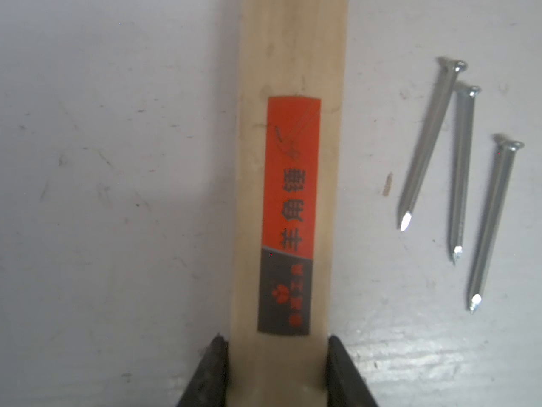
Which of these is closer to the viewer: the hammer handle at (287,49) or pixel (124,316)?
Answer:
I'd say the hammer handle at (287,49).
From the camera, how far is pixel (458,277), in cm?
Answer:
Estimated at 11cm.
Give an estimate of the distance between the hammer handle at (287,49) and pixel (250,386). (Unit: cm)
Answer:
It comes to 9cm.
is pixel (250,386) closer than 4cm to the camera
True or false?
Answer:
false
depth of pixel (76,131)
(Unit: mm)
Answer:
About 103mm.
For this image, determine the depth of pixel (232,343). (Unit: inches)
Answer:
Approximately 3in.
